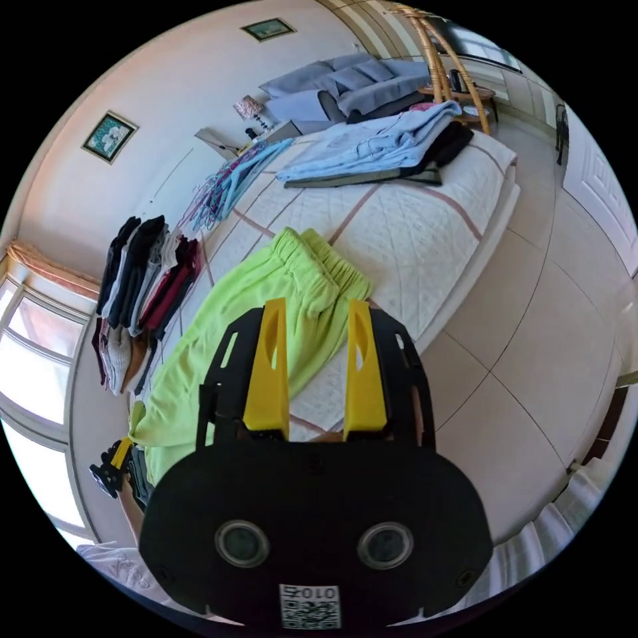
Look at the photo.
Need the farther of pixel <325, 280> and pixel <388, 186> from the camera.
Pixel <388, 186> is deeper.
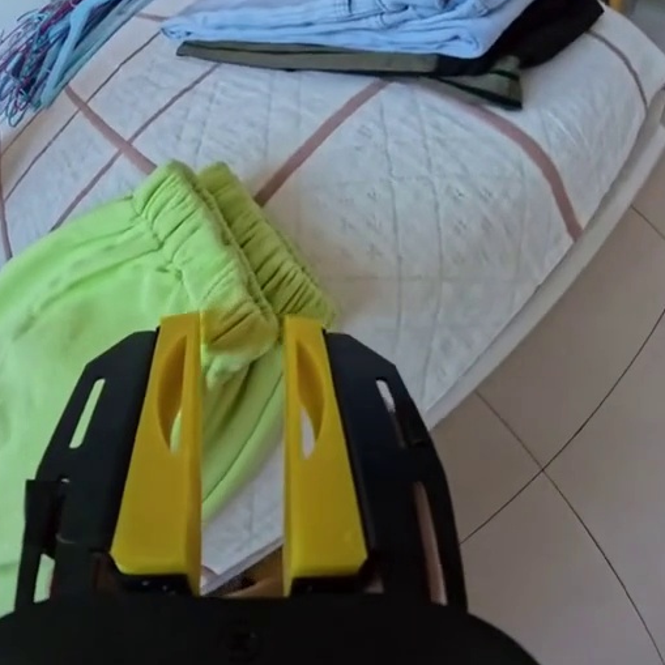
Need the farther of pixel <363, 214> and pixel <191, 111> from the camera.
Pixel <191, 111> is deeper.
